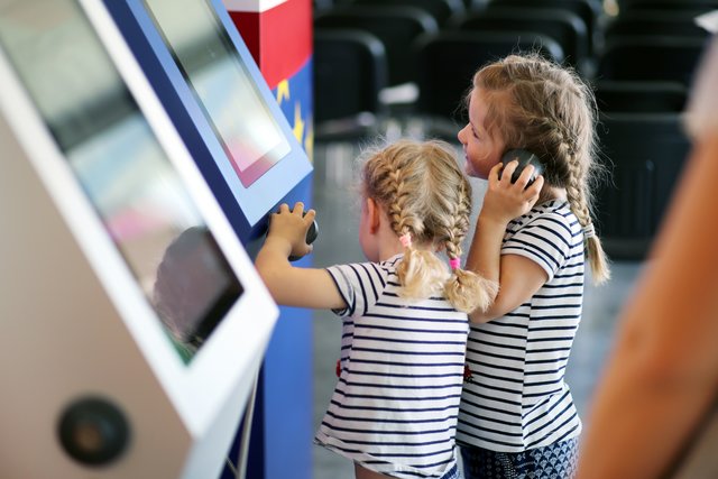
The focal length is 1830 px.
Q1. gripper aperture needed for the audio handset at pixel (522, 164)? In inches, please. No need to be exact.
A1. 2 inches

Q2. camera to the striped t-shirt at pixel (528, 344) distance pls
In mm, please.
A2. 2537 millimeters

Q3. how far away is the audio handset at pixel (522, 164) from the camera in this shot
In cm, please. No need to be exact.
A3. 249 centimeters

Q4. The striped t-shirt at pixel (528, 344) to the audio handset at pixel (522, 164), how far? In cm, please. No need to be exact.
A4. 25 centimeters

